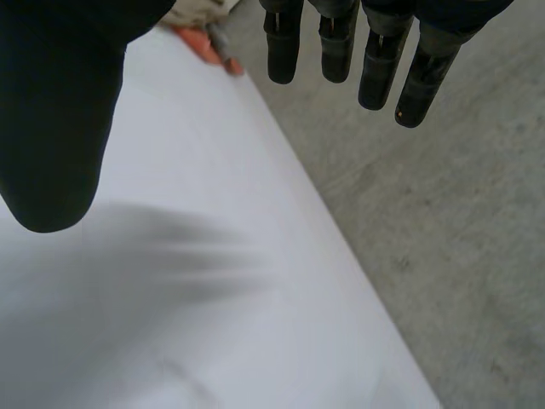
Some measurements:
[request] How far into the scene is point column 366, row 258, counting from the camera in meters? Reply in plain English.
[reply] Close to 0.648 m.
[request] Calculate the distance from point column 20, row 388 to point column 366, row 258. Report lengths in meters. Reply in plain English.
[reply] It's about 0.594 m.
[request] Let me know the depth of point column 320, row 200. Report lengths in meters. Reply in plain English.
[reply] Its depth is about 0.699 m.
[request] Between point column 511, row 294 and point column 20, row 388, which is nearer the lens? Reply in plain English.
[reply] Point column 20, row 388, by the look of it.
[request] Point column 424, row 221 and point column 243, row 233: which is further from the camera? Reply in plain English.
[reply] My answer is point column 424, row 221.
